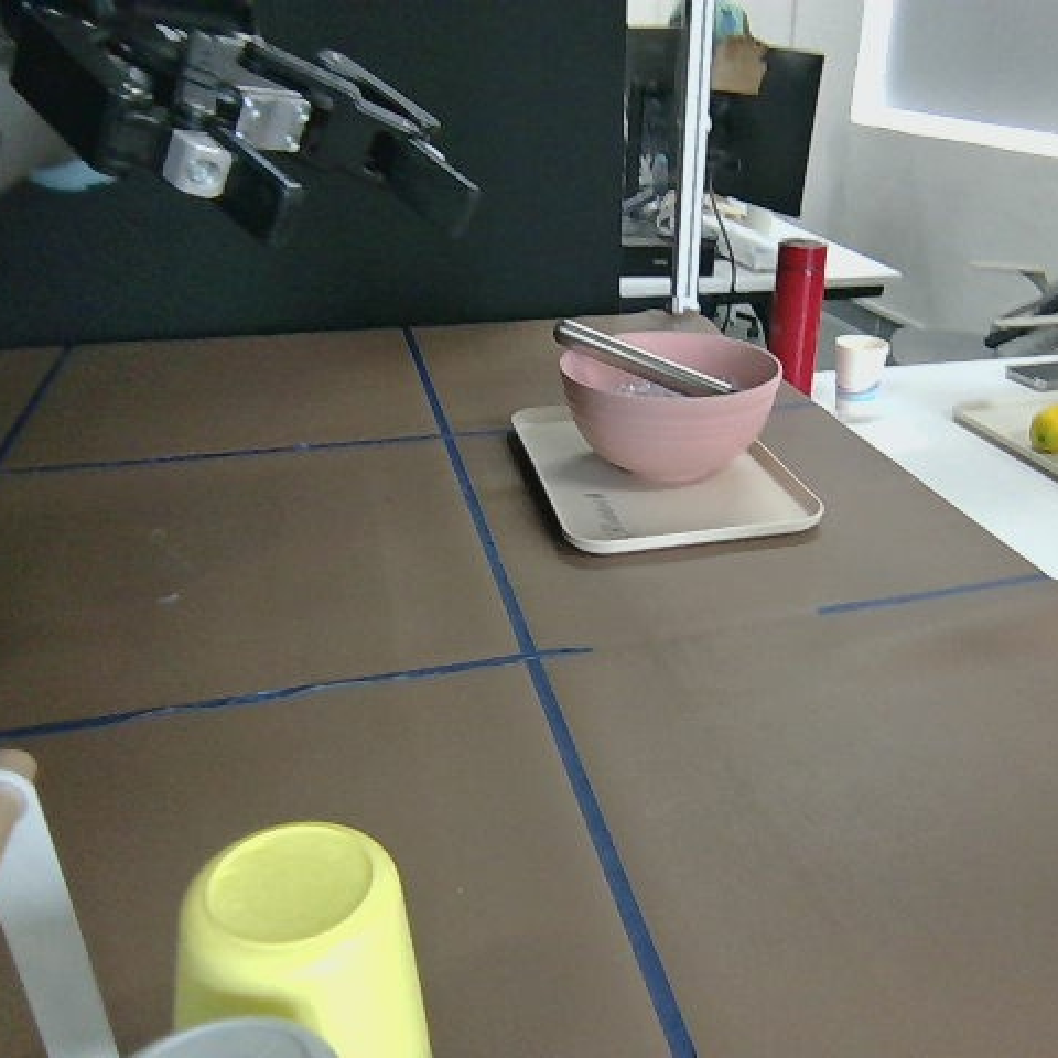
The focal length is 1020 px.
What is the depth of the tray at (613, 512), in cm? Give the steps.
True size ≈ 25.6 cm
Edge pixels: (533, 471), (815, 524)
Size in pixels = √((815 - 533)² + (524 - 471)²) = 287 px
Depth = focal length × true size / size in pixels = 1020 × 25.6 / 287 = 91.0 cm
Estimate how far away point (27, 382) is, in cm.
109.7
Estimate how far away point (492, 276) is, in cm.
135.9
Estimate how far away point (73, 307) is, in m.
1.21
